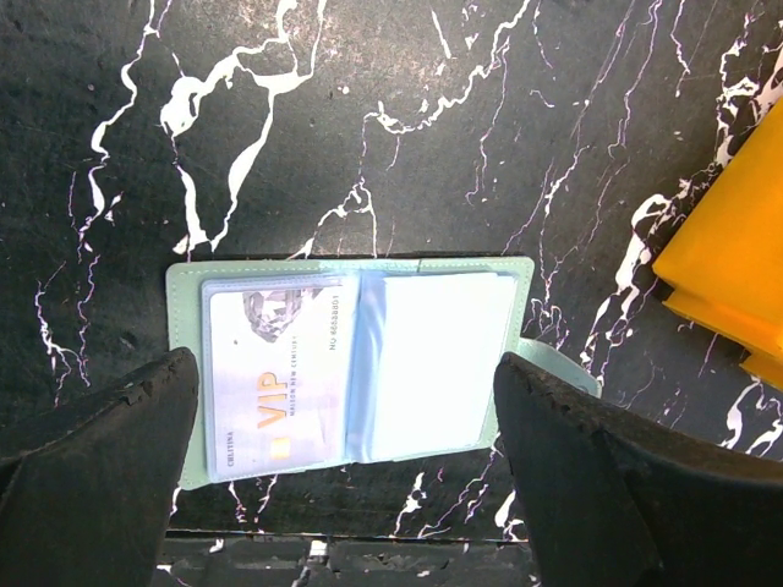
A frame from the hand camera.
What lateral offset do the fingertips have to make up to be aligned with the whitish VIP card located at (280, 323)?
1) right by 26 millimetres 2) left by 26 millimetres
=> 2) left by 26 millimetres
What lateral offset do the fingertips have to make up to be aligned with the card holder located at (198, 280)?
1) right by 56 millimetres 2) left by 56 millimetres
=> 2) left by 56 millimetres
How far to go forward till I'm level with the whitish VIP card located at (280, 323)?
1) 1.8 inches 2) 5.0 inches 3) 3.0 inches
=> 1) 1.8 inches
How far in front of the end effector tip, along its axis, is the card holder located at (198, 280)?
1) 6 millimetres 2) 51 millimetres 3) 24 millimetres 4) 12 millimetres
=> 2) 51 millimetres
